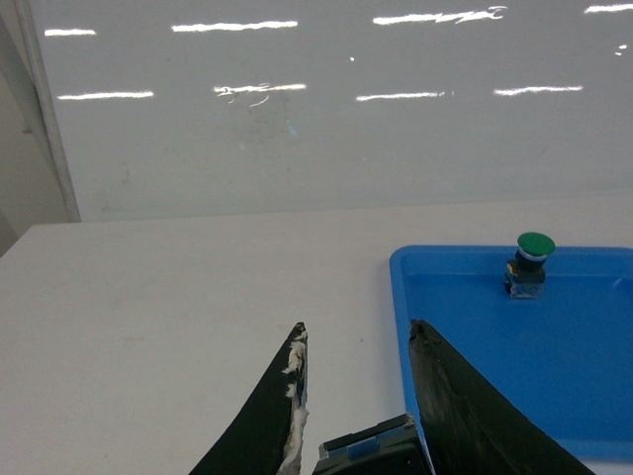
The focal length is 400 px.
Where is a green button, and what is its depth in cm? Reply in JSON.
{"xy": [535, 242], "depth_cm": 43.8}
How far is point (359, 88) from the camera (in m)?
0.603
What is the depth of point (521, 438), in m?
0.065
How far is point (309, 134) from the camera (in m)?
0.626
